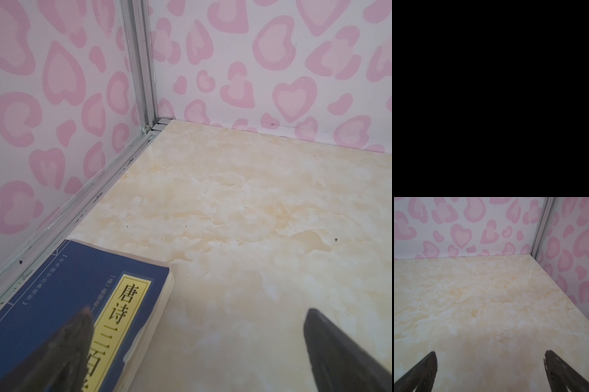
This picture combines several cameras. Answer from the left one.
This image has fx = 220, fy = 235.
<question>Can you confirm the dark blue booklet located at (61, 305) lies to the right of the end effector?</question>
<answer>no</answer>
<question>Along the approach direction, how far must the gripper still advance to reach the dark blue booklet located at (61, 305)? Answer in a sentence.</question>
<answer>For the fingertips to be even with the dark blue booklet located at (61, 305), the arm must advance 2.5 inches.</answer>
